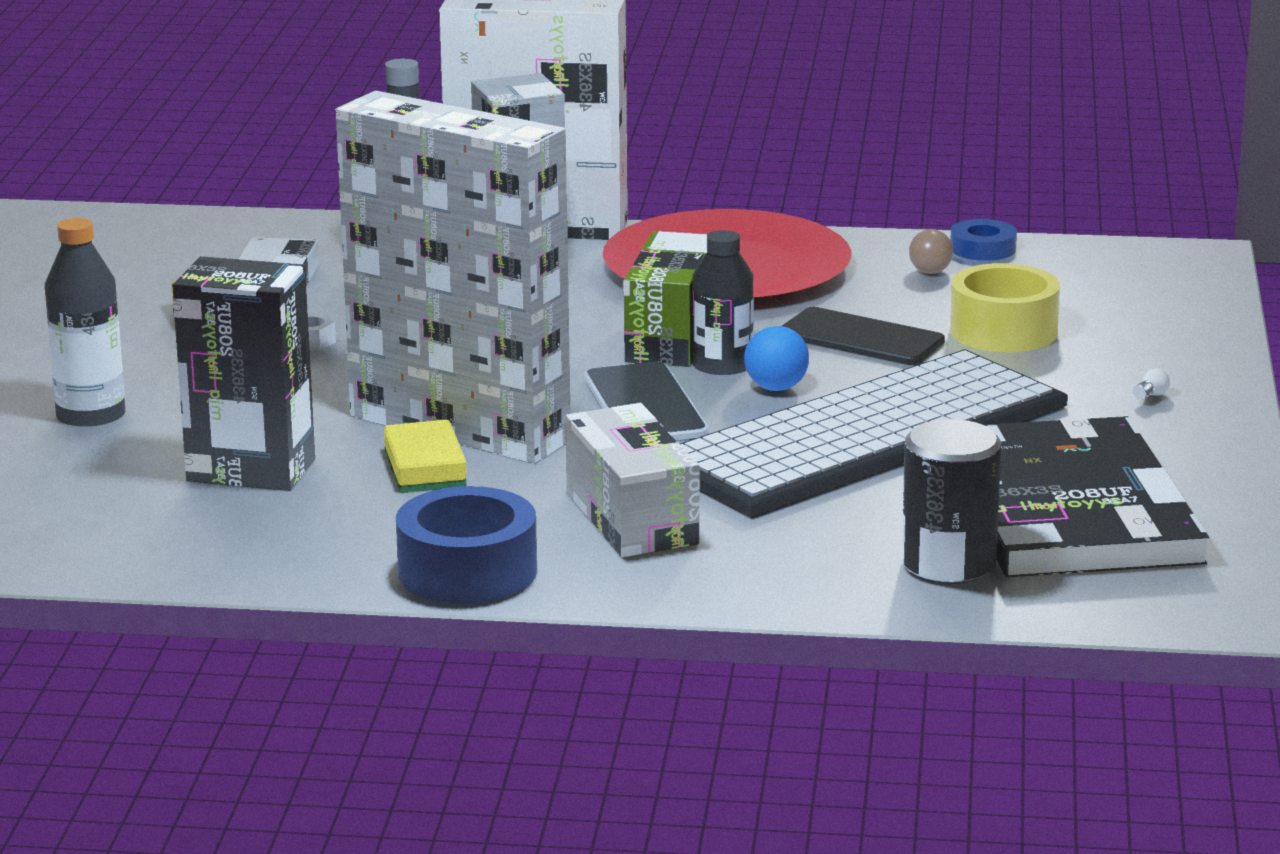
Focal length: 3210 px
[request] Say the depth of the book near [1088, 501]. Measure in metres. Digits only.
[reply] 2.56
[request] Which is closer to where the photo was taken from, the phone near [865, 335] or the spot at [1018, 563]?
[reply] spot at [1018, 563]
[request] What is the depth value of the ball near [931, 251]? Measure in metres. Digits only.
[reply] 3.06
